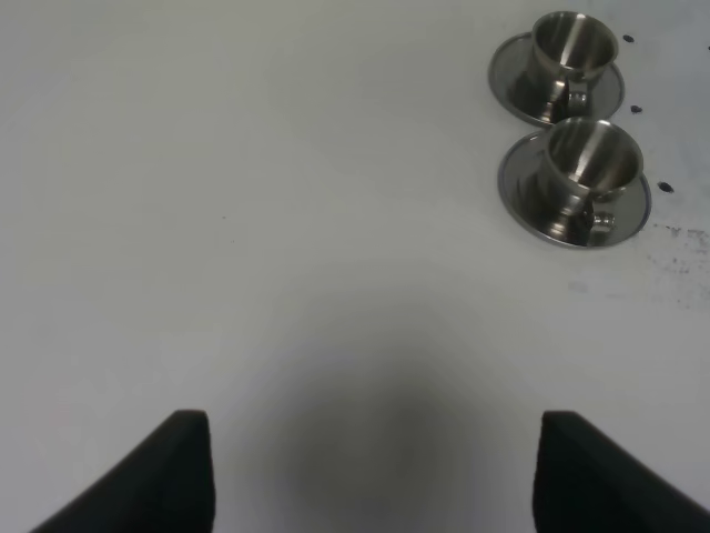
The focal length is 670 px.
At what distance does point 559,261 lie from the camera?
461mm

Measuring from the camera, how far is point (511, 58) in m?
0.54

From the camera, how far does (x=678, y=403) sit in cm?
40.7

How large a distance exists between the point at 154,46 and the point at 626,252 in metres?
0.40

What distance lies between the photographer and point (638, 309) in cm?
44.4

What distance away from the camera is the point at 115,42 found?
548 mm

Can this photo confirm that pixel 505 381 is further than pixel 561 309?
No

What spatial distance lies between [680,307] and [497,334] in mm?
127

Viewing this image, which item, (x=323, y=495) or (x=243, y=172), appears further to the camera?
(x=243, y=172)

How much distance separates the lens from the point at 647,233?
0.48 m

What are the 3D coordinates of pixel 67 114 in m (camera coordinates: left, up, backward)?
(0.216, 0.115, -0.500)

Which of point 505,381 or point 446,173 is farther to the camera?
point 446,173

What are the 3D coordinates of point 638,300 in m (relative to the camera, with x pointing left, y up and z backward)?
(-0.183, -0.020, -0.448)

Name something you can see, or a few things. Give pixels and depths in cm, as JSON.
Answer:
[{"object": "cups", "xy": [588, 167], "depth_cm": 46.8}]

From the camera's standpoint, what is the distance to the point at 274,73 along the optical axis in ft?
1.78

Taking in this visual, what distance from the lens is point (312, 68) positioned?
21.68 inches

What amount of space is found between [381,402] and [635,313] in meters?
0.18

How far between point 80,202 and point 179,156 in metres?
0.07
